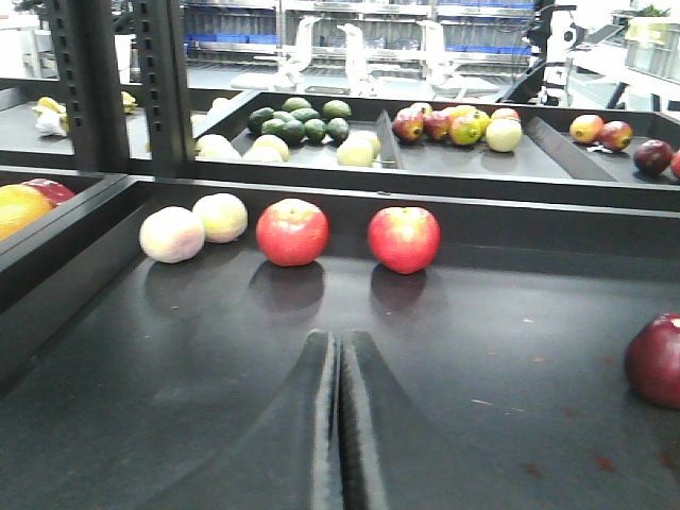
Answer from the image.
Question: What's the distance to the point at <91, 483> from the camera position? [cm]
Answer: 40.4 cm

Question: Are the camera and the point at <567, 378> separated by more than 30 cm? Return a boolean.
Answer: true

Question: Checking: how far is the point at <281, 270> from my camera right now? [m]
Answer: 0.731 m

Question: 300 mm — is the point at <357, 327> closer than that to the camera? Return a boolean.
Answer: false

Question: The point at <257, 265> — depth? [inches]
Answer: 29.2 in

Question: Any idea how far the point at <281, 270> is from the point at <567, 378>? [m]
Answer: 0.380 m

